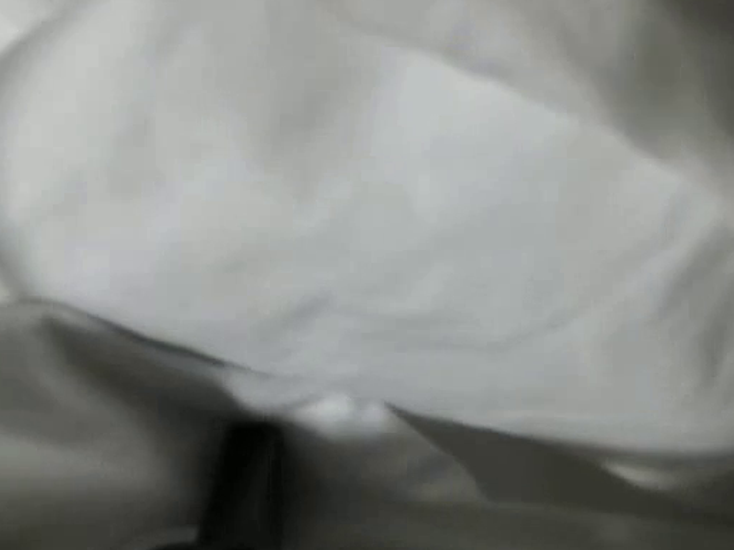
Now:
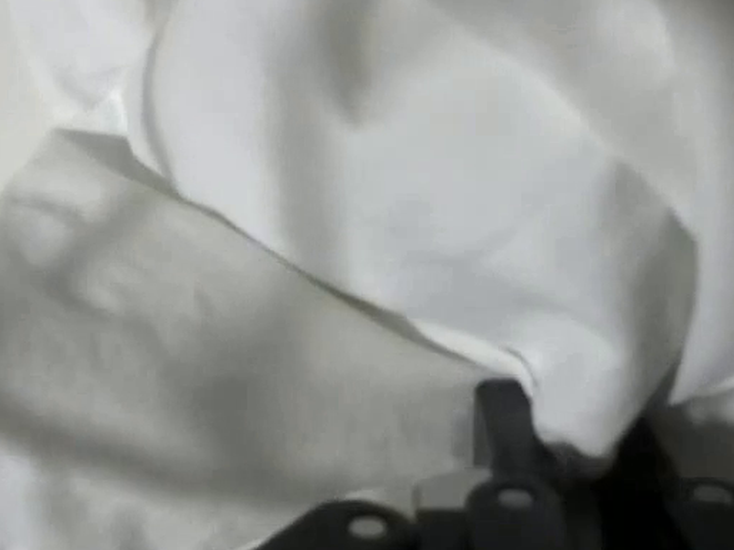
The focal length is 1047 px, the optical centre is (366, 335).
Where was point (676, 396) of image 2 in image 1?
moved
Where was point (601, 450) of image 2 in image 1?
moved
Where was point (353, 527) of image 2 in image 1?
on the gripper
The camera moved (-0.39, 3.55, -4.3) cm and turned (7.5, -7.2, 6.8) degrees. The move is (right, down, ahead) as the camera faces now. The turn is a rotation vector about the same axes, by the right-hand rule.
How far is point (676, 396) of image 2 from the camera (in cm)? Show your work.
Same point in image 1: it moved, so can't triangulate
Depth ≈ 14.5 cm
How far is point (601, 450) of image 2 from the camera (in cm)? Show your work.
Same point in image 1: it moved, so can't triangulate
Depth ≈ 14.4 cm
